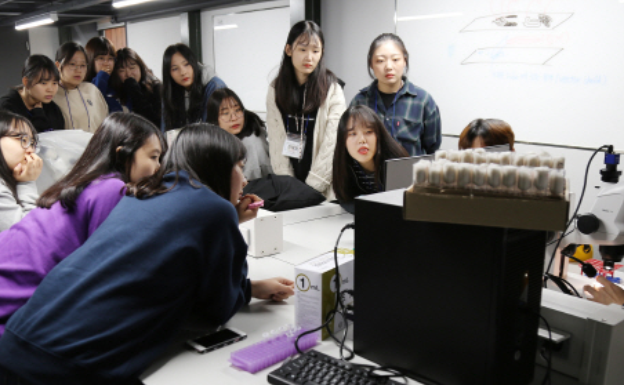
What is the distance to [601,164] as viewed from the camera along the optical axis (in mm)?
3456

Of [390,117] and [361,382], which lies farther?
[390,117]

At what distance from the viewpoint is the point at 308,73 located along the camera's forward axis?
3.61 metres

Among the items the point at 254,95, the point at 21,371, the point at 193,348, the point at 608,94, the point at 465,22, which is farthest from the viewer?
the point at 254,95

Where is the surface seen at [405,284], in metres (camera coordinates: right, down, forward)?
(0.21, 0.21, 1.28)

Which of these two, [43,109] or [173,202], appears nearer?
[173,202]

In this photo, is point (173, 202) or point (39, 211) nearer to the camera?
point (173, 202)

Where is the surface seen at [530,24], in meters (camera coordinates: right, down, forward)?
(1.33, -1.02, 3.64)

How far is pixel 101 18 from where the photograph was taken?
28.9 ft

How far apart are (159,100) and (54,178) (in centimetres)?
214

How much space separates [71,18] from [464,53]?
285 inches

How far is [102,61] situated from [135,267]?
397 centimetres

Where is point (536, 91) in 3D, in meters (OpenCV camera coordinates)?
(1.38, -0.62, 3.66)

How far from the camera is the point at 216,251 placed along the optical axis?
1.34 m

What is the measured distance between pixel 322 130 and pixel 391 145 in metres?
0.87

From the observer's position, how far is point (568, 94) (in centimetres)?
352

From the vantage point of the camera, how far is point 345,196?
2899 millimetres

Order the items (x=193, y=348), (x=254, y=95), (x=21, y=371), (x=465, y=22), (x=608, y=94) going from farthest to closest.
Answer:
(x=254, y=95), (x=465, y=22), (x=608, y=94), (x=193, y=348), (x=21, y=371)

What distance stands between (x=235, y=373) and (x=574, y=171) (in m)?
2.81

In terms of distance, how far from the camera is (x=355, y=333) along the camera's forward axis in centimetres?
141

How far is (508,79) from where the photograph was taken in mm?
3791

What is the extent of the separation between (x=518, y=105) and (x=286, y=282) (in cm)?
251

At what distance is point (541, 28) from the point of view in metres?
3.59
